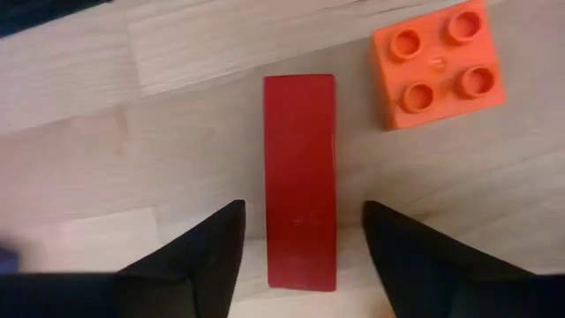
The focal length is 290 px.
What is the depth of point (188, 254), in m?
0.063
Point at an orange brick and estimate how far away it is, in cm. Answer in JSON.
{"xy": [437, 62], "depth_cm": 8.2}
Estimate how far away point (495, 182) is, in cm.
10.0
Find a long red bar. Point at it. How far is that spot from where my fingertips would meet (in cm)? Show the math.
Where the fingertips would meet: pixel (311, 212), depth ~ 11.0 cm
Long red bar: pixel (300, 177), depth ~ 9.0 cm
Ahead = object depth - fingertip depth = 9.0 - 11.0 = -2.0 cm
Right of the fingertips ~ -0.5 cm
Down from the fingertips ~ -1.4 cm
Distance = sqrt(ahead**2 + right**2 + down**2) = sqrt((-2.0)**2 + (-0.5)**2 + (-1.4)**2) = 2.5 cm
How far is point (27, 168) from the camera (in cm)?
14.1
